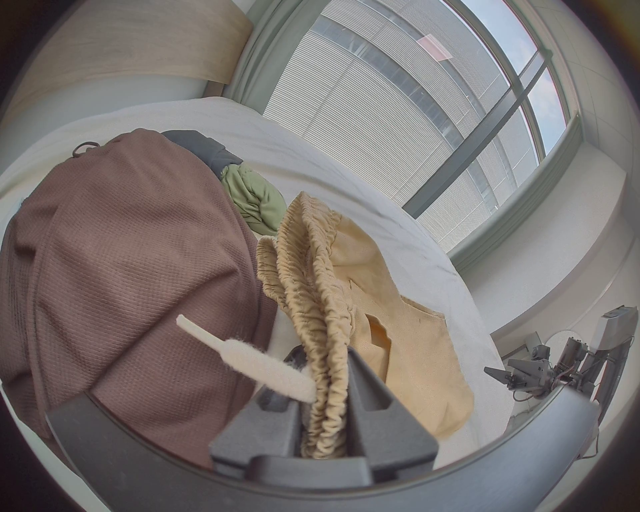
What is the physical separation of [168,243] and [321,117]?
1.21m

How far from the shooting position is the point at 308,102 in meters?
0.85

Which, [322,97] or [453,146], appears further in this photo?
[453,146]

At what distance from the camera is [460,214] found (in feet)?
4.45

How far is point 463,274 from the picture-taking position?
1625 millimetres

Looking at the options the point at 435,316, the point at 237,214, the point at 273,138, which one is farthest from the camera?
the point at 273,138

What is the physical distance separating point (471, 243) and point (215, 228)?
2.04m

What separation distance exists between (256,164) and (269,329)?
34.2cm

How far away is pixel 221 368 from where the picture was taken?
10.3 centimetres

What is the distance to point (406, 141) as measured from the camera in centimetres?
103.0

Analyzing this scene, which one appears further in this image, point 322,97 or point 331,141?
point 331,141

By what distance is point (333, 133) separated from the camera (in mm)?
1003

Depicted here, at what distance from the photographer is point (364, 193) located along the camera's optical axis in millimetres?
759

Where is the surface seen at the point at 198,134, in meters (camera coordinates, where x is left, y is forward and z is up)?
(0.194, 0.205, 0.196)

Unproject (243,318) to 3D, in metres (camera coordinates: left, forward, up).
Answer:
(0.066, 0.136, -0.054)

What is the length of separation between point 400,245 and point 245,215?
0.50m

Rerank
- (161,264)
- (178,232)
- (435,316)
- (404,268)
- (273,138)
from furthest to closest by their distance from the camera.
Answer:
(273,138) > (404,268) > (435,316) > (178,232) > (161,264)

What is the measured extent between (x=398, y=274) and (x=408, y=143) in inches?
46.20

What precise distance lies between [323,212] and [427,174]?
60.89 inches

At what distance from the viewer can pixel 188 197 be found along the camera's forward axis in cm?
13.7

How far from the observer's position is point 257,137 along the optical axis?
0.47 meters

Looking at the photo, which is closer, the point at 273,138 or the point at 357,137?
the point at 273,138

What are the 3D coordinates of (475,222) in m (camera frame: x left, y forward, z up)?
(-1.562, 1.359, 0.339)
